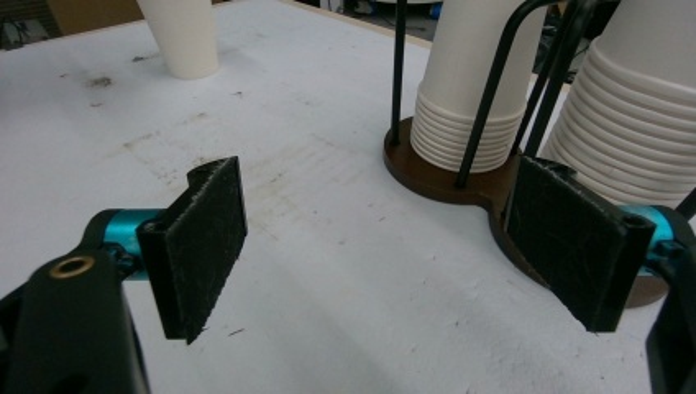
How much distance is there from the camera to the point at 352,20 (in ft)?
1.81

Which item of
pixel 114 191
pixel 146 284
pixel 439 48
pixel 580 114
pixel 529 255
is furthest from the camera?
pixel 114 191

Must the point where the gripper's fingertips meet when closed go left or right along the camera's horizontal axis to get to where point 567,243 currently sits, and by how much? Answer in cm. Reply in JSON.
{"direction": "right", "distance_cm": 4.3}

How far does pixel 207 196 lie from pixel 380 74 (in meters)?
0.35

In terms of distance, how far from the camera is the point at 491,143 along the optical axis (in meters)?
0.24

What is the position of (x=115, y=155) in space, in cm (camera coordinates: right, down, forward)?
(-18.7, -3.3, 28.6)

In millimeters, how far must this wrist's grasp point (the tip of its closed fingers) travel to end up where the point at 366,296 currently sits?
94

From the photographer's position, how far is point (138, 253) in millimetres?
77

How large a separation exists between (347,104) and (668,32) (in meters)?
0.25

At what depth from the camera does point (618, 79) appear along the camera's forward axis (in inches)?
5.87

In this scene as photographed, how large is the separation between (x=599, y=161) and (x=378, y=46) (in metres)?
0.36

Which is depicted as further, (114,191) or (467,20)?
(114,191)

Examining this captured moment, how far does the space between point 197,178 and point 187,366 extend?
117mm

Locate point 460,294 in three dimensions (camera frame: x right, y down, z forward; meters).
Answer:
(0.061, 0.054, 0.194)

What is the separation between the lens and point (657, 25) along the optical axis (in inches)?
5.36

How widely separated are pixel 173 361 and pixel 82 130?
0.827 ft

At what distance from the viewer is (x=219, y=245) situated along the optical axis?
0.09 m

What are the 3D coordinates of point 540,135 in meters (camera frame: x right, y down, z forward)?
(0.099, -0.031, 0.183)

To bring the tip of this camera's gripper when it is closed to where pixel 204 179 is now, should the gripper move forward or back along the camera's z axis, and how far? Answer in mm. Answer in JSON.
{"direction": "back", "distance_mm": 22}

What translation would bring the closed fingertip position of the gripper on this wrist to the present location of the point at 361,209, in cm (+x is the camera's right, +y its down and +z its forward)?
(0.1, 0.2, 13.0)

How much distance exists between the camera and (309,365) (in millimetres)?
166

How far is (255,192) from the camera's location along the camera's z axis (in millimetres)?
253

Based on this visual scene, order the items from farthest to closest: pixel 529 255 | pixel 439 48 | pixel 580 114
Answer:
pixel 439 48 → pixel 580 114 → pixel 529 255

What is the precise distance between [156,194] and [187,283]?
0.20 meters

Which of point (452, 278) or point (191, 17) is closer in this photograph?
point (452, 278)

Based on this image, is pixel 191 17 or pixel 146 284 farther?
pixel 191 17

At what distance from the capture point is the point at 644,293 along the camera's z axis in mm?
184
